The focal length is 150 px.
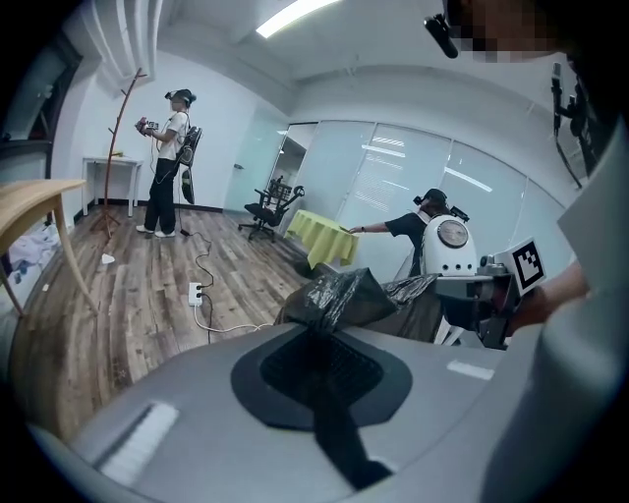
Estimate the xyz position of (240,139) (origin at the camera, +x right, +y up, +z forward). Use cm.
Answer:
(-143.6, 218.5, 234.3)

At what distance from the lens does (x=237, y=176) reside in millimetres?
2702

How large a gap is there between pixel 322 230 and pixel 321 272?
0.868 metres

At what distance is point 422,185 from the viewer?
5.197 ft

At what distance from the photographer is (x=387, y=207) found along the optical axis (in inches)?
73.49

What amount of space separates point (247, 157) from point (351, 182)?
2205mm

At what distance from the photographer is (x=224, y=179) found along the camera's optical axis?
2.550 meters

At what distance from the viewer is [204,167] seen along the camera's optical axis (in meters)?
2.155

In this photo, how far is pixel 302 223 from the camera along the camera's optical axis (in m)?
1.557

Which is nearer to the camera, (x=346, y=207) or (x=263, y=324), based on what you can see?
(x=263, y=324)

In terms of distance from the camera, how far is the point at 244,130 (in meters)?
2.293

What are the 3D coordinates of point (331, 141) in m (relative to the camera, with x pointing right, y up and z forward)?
(0.325, 1.926, 2.292)

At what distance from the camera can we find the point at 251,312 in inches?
40.75

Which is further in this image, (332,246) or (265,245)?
(265,245)

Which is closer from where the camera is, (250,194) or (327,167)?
(327,167)

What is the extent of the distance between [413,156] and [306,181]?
1.829 meters

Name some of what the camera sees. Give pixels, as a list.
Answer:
- white machine (453, 246)
- crumpled film (339, 294)

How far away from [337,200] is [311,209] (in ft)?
1.734
